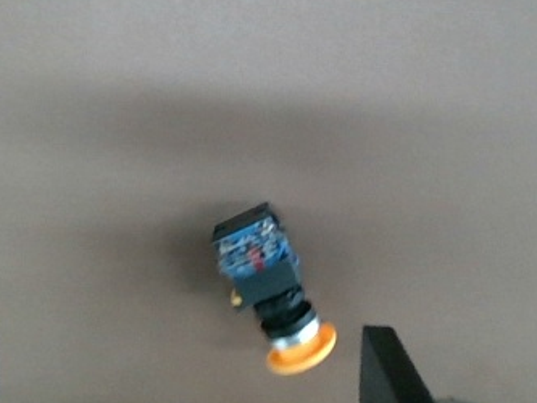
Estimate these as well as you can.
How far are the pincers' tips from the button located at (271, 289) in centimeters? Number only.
14.7

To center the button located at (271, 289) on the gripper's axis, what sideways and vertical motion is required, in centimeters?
3.5 right; 4.2 down

